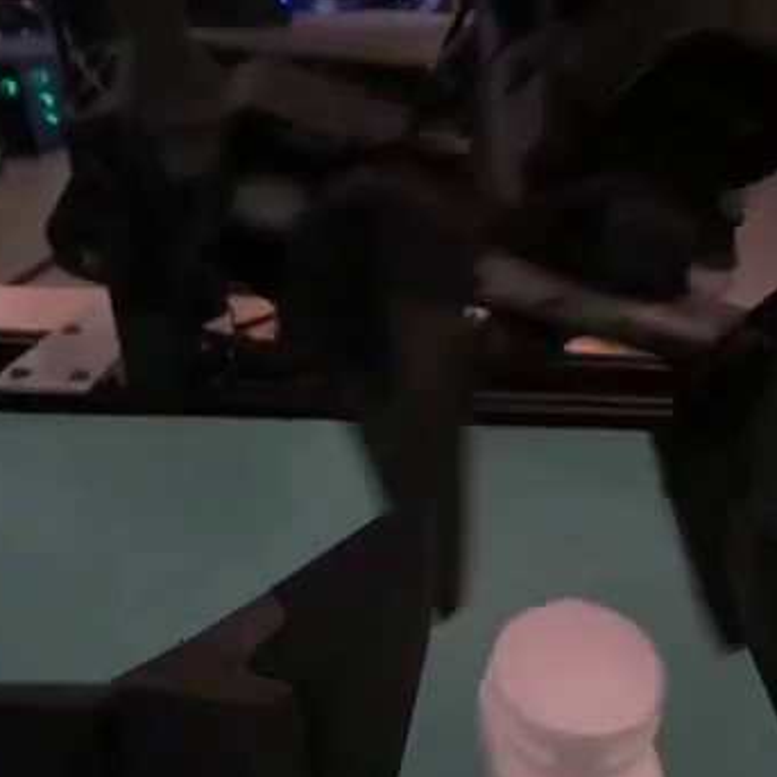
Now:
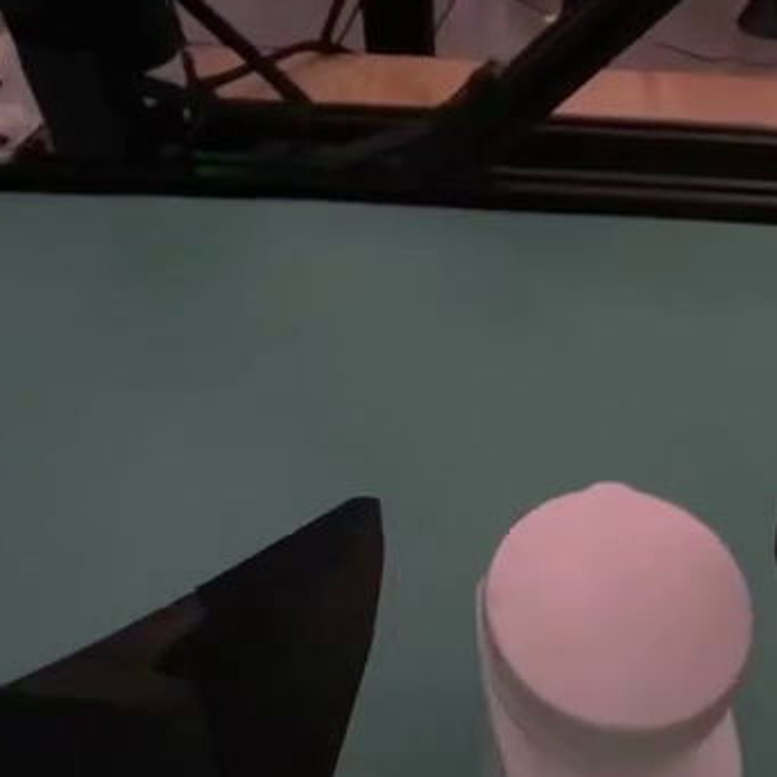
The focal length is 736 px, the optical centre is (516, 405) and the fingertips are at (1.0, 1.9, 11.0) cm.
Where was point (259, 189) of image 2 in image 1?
[288, 410]
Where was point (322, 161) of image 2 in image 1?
[342, 389]
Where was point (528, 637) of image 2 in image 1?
[518, 679]
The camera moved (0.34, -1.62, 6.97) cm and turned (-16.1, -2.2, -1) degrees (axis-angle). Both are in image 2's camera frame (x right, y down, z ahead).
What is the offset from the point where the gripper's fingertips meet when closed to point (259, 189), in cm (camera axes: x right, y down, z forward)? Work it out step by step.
Match in image 1: (288, 410)
Lens distortion: small
Without the rotation = (288, 410) rotated by (16.1, 2.2, 1) degrees = (312, 195)
Parallax in x = 312 - 259 = 53 px
Pixels from centre = 312 - 516 = -204 px
Depth = (focal length * move right - pixels from centre * move ahead) / parallax = (736 * 0.34 - (-204) * 6.97) / 53 = (250.24 - (-1421.88)) / 53 = 1672.12 / 53 = 31.5 cm
Right of the camera = (x - centre x) * depth / focal length = (259 - 516) * 31.5 / 736 = -11.0 cm
Down from the camera = (y - centre y) * depth / focal length = (189 - 405) * 31.5 / 736 = -9.2 cm
From the fingertips = (right, down, depth) - fingertips = (-11.0, -9.2, 31.5) - (1.0, 1.9, 11.0) = (-12.0, -11.1, 20.5) cm
Would the fingertips close on that exact spot? no
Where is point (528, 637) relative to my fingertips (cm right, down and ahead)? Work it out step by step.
Match in image 1: (518, 679)
Lens distortion: small
Without the rotation = (518, 679) rotated by (16.1, 2.2, 1) degrees = (543, 461)
Parallax in y = 461 - 637 = -176 px
Pixels from centre = 461 - 405 = 56 px
Depth = (focal length * move down - pixels from centre * move ahead) / parallax = (736 * (-1.62) - 56 * 6.97) / (-176) = (-1192.32 - 390.32) / (-176) = -1582.64 / (-176) = 9.0 cm
Right of the camera = (x - centre x) * depth / focal length = (528 - 516) * 9.0 / 736 = 0.1 cm
Down from the camera = (y - centre y) * depth / focal length = (637 - 405) * 9.0 / 736 = 2.8 cm
From the fingertips = (right, down, depth) - fingertips = (0.1, 2.8, 9.0) - (1.0, 1.9, 11.0) = (-0.9, 0.9, -2.0) cm
Would the fingertips close on that exact spot? yes
